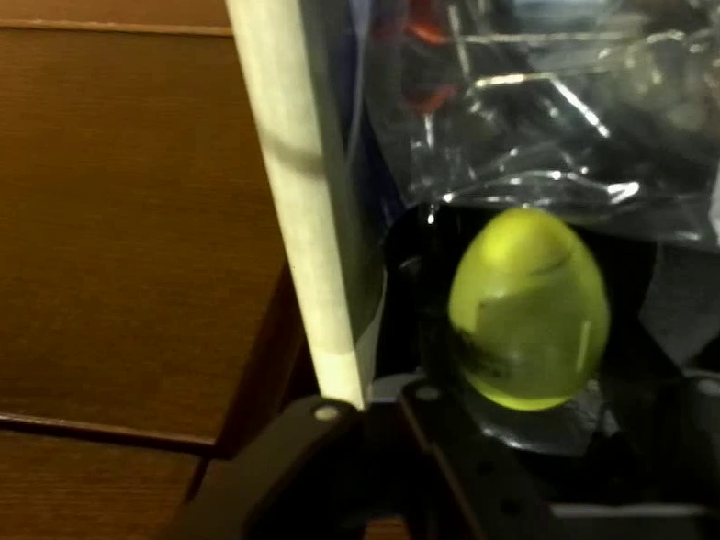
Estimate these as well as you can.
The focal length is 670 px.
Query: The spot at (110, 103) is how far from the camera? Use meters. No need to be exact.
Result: 0.30
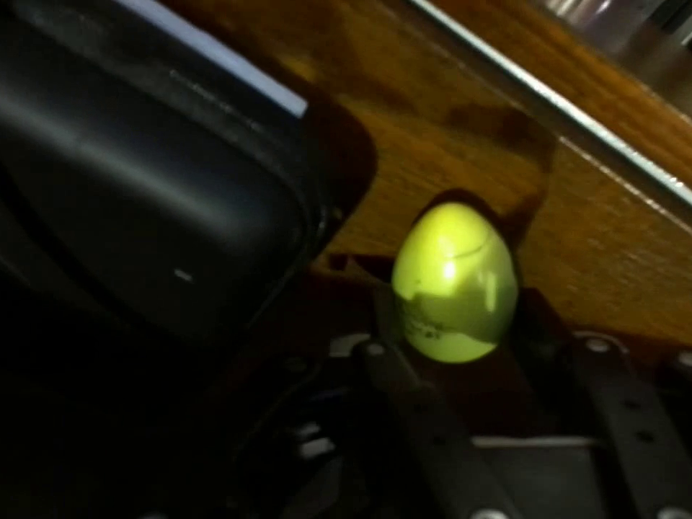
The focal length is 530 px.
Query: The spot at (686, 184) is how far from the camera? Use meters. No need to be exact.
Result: 0.16
